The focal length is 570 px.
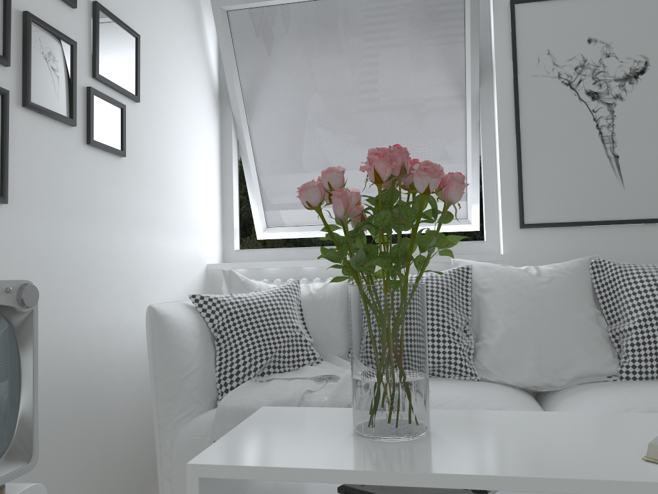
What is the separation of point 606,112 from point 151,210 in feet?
6.68

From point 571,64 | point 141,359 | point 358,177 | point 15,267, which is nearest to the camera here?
point 15,267

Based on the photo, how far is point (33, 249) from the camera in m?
1.63

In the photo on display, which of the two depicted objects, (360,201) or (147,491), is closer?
(360,201)

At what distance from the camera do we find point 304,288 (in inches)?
94.5

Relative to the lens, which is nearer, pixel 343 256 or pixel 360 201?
pixel 343 256

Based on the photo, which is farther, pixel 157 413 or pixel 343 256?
pixel 157 413

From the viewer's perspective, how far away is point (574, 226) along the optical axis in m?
2.57

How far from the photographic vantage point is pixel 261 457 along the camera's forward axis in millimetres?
1044

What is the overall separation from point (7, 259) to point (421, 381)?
1.14 meters

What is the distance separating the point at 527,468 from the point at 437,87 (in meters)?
2.27

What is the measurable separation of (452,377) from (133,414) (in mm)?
1185

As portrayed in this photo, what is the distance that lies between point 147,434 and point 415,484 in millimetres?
1560

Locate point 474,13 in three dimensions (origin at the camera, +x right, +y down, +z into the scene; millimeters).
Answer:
(682, -1095, 2672)

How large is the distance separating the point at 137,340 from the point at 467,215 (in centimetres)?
188

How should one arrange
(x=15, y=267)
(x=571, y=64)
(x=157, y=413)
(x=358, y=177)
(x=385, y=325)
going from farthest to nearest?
1. (x=358, y=177)
2. (x=571, y=64)
3. (x=157, y=413)
4. (x=15, y=267)
5. (x=385, y=325)

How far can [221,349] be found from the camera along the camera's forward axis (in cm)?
204

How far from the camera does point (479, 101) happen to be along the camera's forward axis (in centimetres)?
285

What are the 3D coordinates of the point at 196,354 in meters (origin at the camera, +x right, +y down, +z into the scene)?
(-0.45, 0.36, 1.93)

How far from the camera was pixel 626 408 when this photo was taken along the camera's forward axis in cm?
164

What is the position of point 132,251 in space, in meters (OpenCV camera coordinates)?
(-0.74, 0.02, 2.15)

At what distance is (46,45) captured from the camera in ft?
5.57

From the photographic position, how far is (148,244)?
2.27 meters
